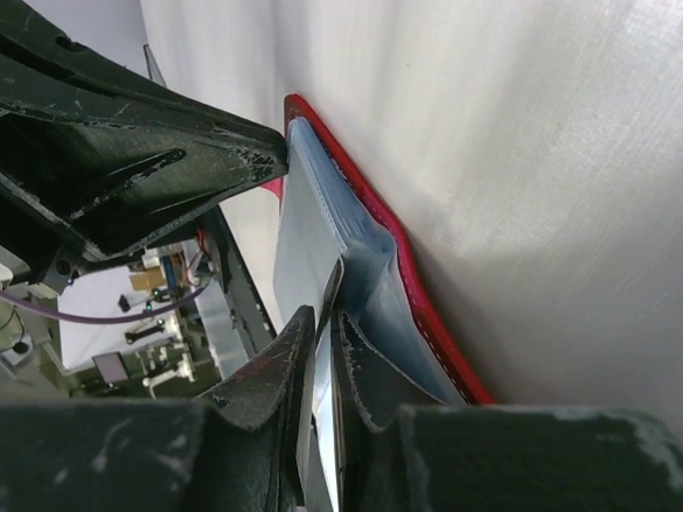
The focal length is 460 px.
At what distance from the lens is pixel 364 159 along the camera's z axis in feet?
0.438

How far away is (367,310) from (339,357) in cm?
3.6

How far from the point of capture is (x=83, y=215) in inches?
6.45

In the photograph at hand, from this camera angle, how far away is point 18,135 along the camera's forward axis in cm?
14.6

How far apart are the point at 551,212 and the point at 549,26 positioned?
29 millimetres

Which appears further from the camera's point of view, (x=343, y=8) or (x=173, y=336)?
(x=173, y=336)

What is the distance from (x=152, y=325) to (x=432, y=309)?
3194 mm

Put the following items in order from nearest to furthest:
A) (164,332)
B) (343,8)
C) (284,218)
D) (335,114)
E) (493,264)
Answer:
(493,264), (343,8), (335,114), (284,218), (164,332)

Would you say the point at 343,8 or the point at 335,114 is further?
the point at 335,114

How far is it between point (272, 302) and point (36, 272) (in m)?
0.164

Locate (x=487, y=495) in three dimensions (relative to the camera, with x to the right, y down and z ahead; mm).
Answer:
(10, 16, 30)

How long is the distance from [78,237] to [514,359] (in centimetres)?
15.2

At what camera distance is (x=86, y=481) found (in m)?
0.030

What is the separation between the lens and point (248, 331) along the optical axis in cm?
40.8

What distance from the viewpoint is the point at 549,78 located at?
2.79 inches

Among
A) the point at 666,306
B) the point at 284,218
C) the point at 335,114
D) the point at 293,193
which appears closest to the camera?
the point at 666,306

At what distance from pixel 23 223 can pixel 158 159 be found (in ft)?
0.186

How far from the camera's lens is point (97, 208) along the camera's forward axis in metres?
0.166

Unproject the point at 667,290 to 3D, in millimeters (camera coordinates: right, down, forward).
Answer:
(45, 5, 63)

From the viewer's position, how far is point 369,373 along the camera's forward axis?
89 millimetres

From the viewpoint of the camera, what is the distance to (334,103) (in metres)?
0.141

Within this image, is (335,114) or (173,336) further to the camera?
(173,336)

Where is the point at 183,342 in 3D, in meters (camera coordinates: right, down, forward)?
(-1.121, 0.613, 3.229)
